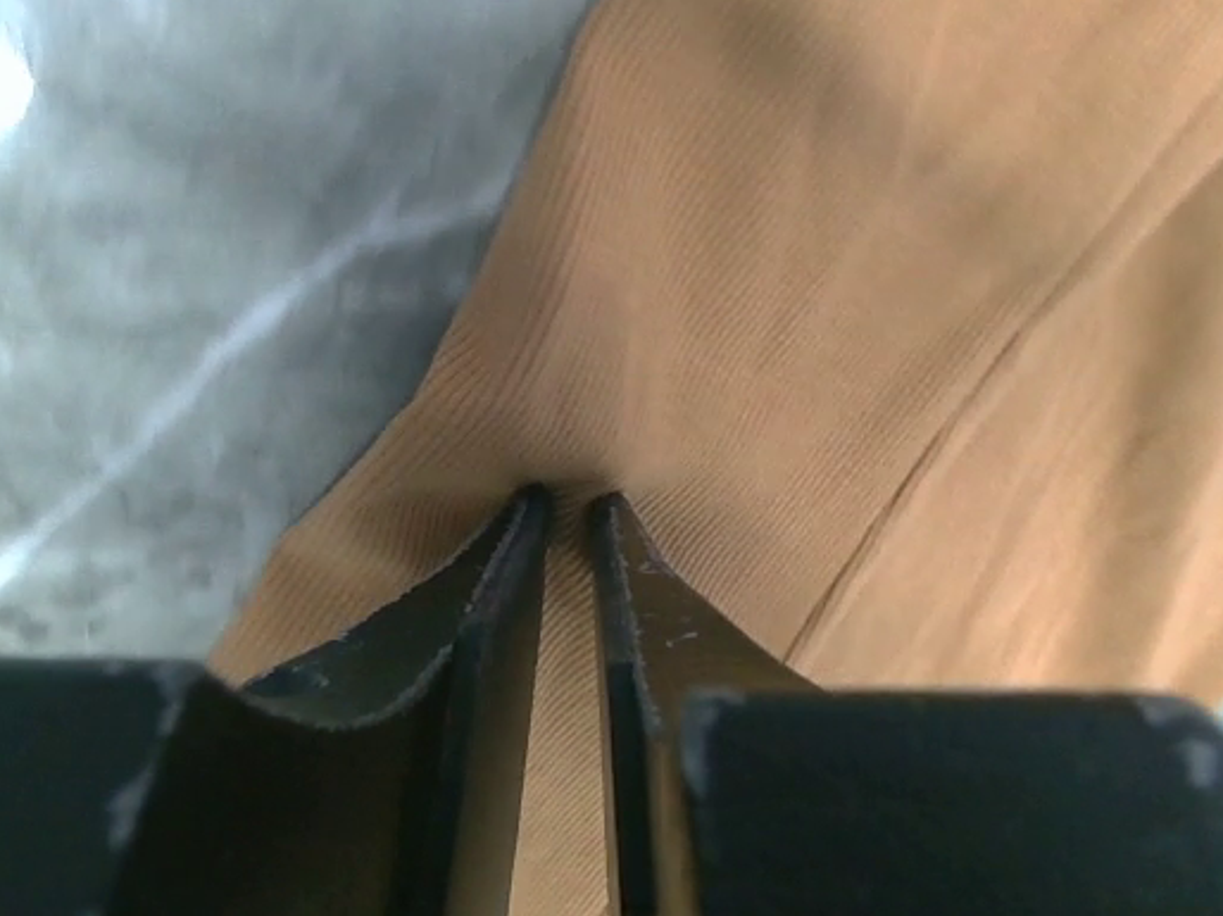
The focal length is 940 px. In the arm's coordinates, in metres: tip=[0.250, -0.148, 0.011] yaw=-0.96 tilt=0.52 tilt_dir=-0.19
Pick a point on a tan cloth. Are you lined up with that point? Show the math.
Tan cloth: at (867, 251)
Going straight down, the gripper lands at: (564, 509)
Error right in the picture: about 0.051 m
Error up in the picture: about 0.036 m
Picture right, in the arm's axes = (cos(yaw), sin(yaw)) = (cos(-0.96), sin(-0.96)) = (0.574, -0.819)
Picture up, in the arm's axes = (-sin(yaw), cos(yaw)) = (0.819, 0.574)
Move = error right * picture right + error up * picture up = 0.051 * (0.574, -0.819) + 0.036 * (0.819, 0.574) = (0.059, -0.021) m
Goal = tip + move = (0.250, -0.148) + (0.059, -0.021) = (0.309, -0.169) m
Distance to move = sqrt(0.059^2 + (-0.021)^2) = 0.063 m
Lined up (within 0.02 m)? 0.063 >= 0.02, so no
